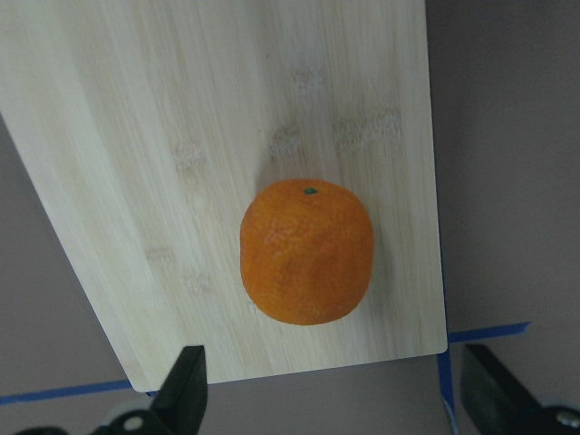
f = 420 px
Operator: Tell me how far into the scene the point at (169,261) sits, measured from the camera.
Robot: 27.7 centimeters
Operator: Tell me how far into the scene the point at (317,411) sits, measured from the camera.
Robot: 34.7 centimeters
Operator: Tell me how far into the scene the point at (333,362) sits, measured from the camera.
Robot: 30.7 centimeters
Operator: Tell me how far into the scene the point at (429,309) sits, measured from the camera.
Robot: 28.8 centimeters
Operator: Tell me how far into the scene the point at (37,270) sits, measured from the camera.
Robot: 29.4 centimeters
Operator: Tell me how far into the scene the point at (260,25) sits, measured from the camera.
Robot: 21.4 centimeters
